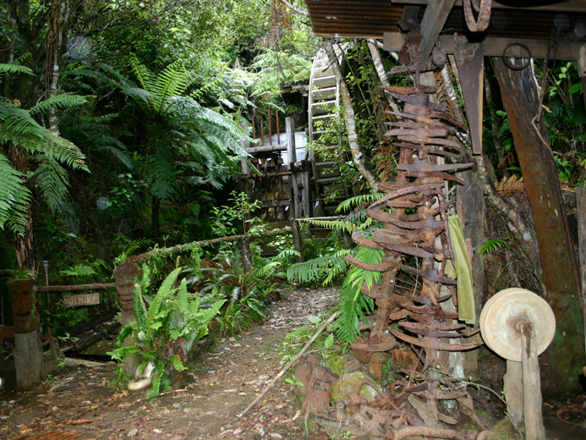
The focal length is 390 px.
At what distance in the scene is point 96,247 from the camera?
603cm

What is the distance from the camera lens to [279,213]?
10.6 metres

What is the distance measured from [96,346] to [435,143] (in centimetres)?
456

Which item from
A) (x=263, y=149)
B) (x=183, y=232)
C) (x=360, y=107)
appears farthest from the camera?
(x=263, y=149)

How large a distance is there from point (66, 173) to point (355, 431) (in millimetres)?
3806

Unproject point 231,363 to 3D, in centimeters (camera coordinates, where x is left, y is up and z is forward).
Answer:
(65, -151, 413)

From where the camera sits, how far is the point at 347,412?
8.74 feet

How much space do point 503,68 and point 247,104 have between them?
9434 mm

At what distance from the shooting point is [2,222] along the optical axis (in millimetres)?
3046

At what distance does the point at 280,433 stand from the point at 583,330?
243 centimetres

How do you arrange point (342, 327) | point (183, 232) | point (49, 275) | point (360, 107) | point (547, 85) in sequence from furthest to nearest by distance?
point (183, 232), point (360, 107), point (49, 275), point (547, 85), point (342, 327)

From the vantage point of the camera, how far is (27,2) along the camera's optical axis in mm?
4460

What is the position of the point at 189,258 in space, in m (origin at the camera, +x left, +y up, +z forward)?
(1.73, -0.65, 6.62)

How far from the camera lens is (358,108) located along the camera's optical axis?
638 centimetres

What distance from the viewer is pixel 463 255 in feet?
8.68

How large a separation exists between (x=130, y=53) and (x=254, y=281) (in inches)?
169

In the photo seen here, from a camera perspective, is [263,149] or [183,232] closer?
[183,232]

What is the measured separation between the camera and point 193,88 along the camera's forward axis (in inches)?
358

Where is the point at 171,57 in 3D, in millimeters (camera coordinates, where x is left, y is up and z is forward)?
(2281, 3041, 7385)

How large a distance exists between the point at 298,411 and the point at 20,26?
489 centimetres

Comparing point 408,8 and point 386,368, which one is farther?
point 386,368

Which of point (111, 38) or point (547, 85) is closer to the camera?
point (547, 85)

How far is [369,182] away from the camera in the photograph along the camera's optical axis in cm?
443
